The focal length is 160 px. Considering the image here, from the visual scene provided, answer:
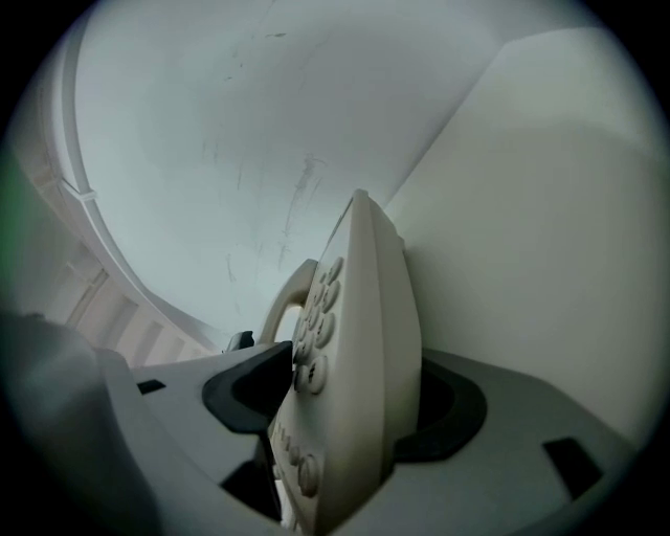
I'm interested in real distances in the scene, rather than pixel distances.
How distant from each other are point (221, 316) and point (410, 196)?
3.667ft

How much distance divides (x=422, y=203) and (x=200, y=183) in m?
0.406

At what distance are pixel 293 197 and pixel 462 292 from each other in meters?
0.272

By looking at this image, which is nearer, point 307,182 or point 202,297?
point 307,182

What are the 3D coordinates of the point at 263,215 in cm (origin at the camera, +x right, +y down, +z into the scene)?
(-14.7, -10.4, 29.1)

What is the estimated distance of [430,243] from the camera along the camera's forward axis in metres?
0.147

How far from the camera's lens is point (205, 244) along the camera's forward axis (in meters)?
0.374

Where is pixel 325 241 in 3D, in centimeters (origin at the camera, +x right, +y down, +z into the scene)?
(-2.4, -5.2, 31.6)

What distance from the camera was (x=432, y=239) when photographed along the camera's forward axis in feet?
0.480

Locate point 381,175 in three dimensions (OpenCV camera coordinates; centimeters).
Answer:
(6.6, -13.7, 21.2)

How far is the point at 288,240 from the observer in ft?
1.080

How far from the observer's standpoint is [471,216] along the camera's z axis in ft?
0.355

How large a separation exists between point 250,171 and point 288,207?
3.68 inches

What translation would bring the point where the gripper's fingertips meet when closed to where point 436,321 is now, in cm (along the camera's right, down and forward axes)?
(9.2, -0.6, 1.3)

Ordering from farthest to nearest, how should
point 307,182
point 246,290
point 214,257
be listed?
point 246,290, point 214,257, point 307,182

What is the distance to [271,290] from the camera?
1.598 ft

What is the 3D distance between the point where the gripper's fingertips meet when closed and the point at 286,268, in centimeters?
32.1

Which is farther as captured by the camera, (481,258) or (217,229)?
(217,229)

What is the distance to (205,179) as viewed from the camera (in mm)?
239

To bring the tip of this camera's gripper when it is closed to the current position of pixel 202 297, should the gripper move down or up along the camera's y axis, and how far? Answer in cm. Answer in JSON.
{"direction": "down", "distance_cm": 11.0}

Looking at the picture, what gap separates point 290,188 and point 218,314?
3.175ft

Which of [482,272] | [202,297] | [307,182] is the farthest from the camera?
[202,297]

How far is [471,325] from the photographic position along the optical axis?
90 mm

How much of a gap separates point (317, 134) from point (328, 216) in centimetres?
13.4

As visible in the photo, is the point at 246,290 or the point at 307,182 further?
the point at 246,290

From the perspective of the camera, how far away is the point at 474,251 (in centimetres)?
10.2

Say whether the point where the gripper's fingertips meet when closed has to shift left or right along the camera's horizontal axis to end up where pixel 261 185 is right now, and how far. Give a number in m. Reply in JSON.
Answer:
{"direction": "left", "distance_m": 0.127}
